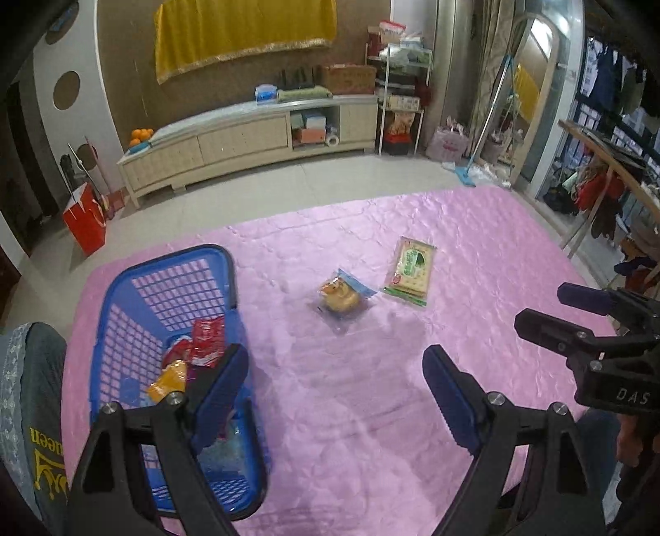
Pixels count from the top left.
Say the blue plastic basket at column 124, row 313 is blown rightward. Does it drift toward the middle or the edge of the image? the middle
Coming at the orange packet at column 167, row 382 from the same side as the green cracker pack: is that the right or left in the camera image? right
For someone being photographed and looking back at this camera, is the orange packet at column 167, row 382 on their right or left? right
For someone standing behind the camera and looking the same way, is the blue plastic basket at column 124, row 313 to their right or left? left
